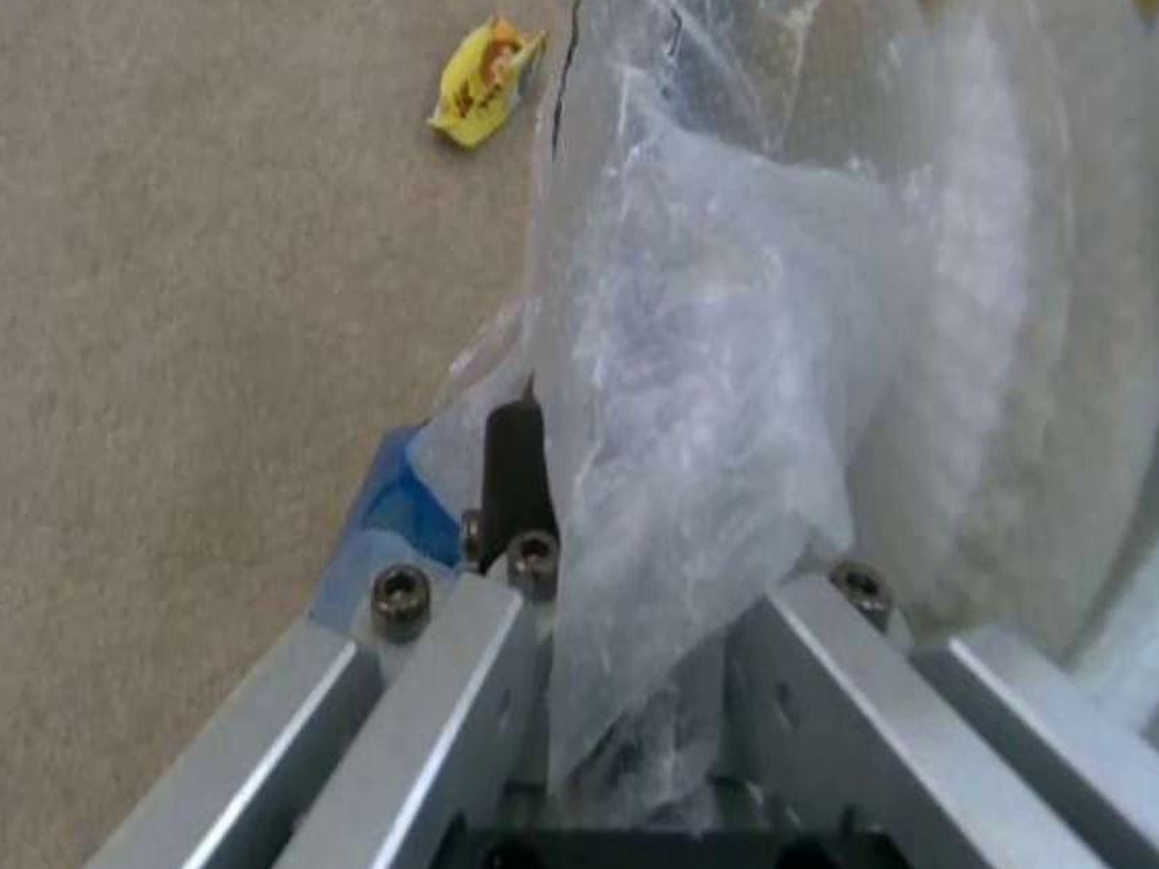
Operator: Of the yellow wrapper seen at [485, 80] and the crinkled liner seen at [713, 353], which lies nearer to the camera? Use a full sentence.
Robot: Between the yellow wrapper seen at [485, 80] and the crinkled liner seen at [713, 353], the one closer to the camera is the crinkled liner.
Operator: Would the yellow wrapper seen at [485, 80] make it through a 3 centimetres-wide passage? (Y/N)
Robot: N
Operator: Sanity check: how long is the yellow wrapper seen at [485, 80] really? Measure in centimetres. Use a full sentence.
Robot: A ruler laid along the yellow wrapper seen at [485, 80] would read about 8.9 centimetres.
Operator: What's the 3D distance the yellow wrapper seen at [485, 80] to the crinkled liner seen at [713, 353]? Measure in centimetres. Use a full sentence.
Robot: The crinkled liner seen at [713, 353] lies at a distance from the yellow wrapper seen at [485, 80] of about 41.0 centimetres.
